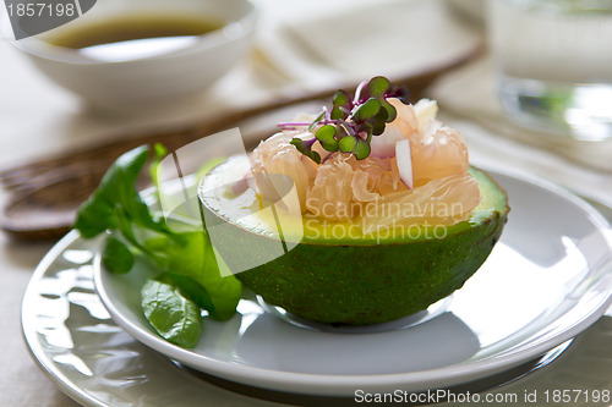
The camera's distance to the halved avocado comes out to 38.0 centimetres.
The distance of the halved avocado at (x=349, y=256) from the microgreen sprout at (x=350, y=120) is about 4.8 centimetres.
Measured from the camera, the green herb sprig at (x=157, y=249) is 43.6 centimetres away.
